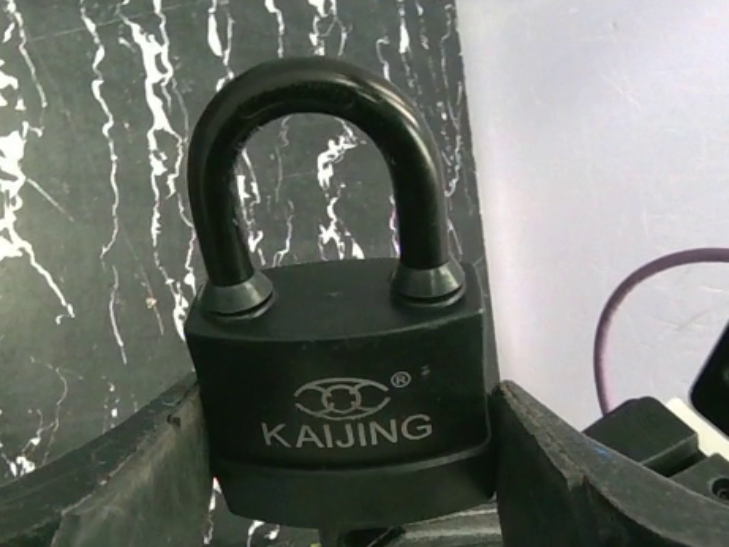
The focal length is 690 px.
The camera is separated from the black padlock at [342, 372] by 0.113 m.
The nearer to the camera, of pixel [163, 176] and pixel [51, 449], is pixel [51, 449].
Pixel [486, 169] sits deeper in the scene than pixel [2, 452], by 0.424 m.
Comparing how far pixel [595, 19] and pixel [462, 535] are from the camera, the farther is pixel [595, 19].
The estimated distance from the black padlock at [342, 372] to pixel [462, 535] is 0.065 m.
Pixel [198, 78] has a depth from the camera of 0.444 m.
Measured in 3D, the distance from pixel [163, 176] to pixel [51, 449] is 0.169 m.
